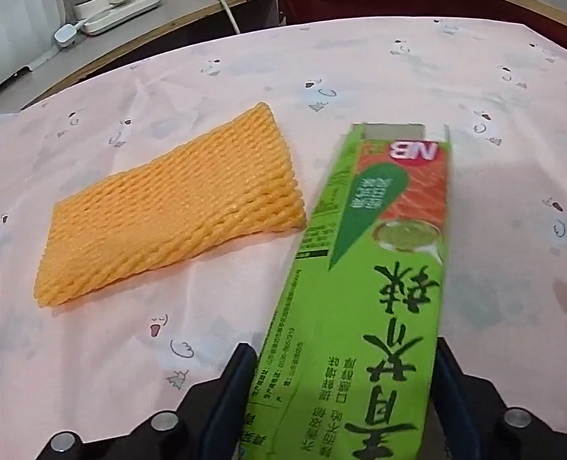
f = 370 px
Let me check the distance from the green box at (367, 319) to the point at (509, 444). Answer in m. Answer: 0.056 m.
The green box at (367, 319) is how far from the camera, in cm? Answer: 10.6 cm.
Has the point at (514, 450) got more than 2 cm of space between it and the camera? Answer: Yes.
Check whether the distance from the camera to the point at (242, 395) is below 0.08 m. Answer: No.
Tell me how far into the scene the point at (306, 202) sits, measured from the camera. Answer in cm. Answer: 16.8 cm.
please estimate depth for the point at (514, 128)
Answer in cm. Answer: 18.5 cm.
